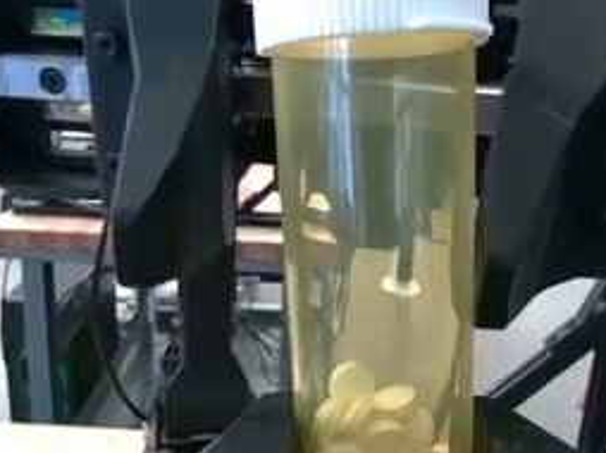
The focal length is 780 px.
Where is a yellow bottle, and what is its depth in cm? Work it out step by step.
Position in the image: (378, 258)
Opposite edges: (284, 256), (474, 237)
Size in pixels = sqrt((474 - 284)^2 + (256 - 237)^2) = 191 px
True size ≈ 2.5 cm
Distance = focal length * true size / size in pixels = 780 * 2.5 / 191 = 10.2 cm
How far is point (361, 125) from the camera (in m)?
0.09
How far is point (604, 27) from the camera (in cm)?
14.8
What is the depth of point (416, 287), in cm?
9.8
